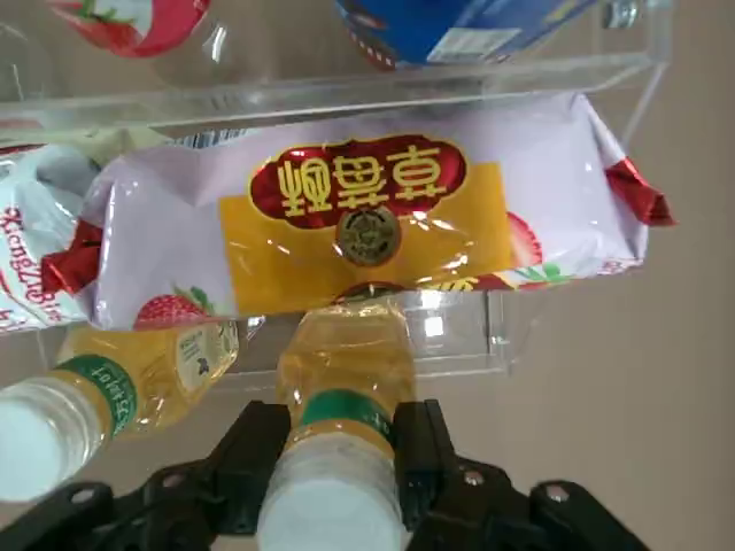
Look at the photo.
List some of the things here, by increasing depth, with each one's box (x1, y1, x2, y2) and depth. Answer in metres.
- blue box: [336, 0, 597, 68], 0.097 m
- white snack package: [0, 145, 99, 335], 0.134 m
- red strawberry container: [47, 0, 245, 86], 0.284 m

